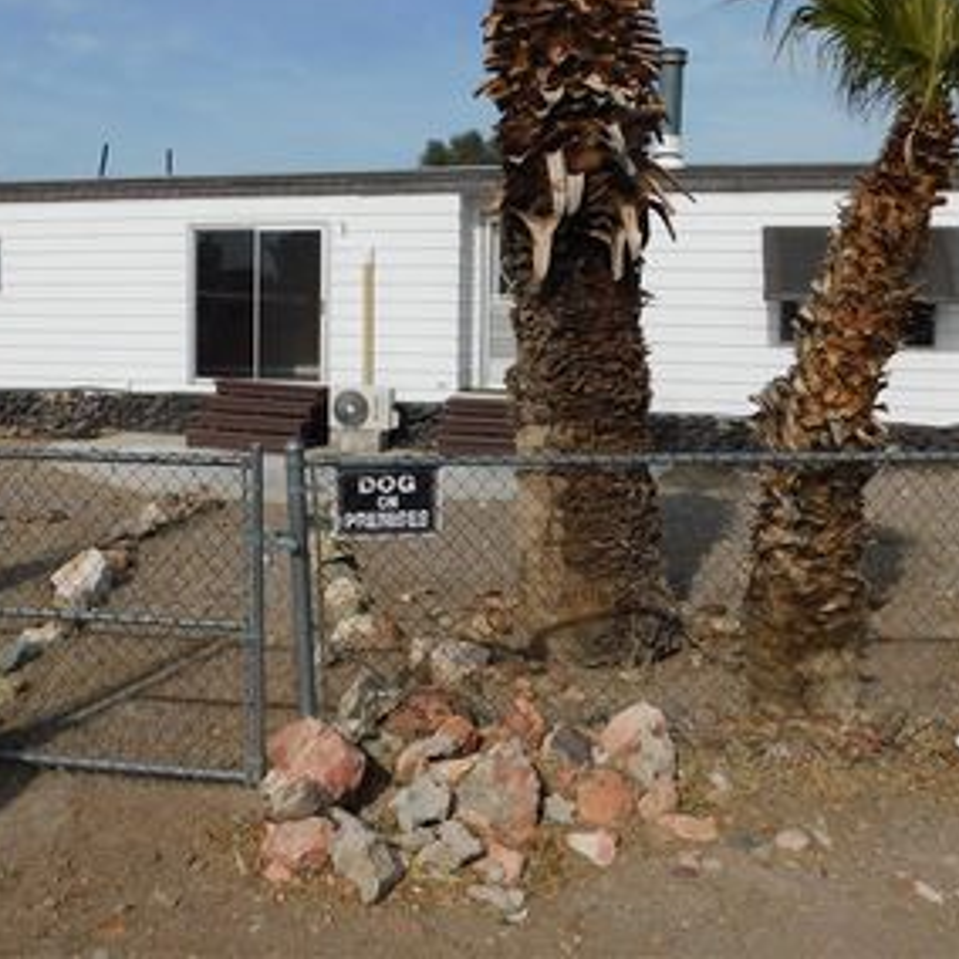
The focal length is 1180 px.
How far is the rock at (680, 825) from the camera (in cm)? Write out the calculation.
Edges: (651, 823), (720, 831)
Physical span ≈ 21.9 cm
Apparent span = √((720 − 651)² + (831 − 823)²) = 69 px
Distance = focal length × physical span / apparent span = 1180 × 21.9 / 69 = 374.5 cm
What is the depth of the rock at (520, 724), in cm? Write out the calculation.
Edges: (505, 706), (547, 733)
Physical span ≈ 17.9 cm
Apparent span = √((547 − 505)² + (733 − 706)²) = 50 px
Distance = focal length × physical span / apparent span = 1180 × 17.9 / 50 = 422.4 cm
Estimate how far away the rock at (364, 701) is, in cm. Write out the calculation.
Edges: (394, 678), (349, 738)
Physical span ≈ 27.1 cm
Apparent span = √((394 − 349)² + (738 − 678)²) = 75 px
Distance = focal length × physical span / apparent span = 1180 × 27.1 / 75 = 426.4 cm
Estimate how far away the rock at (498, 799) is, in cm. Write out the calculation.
Edges: (512, 740), (512, 846)
Physical span ≈ 33.3 cm
Apparent span = 846 − 740 = 106 px
Distance = focal length × physical span / apparent span = 1180 × 33.3 / 106 = 370.7 cm
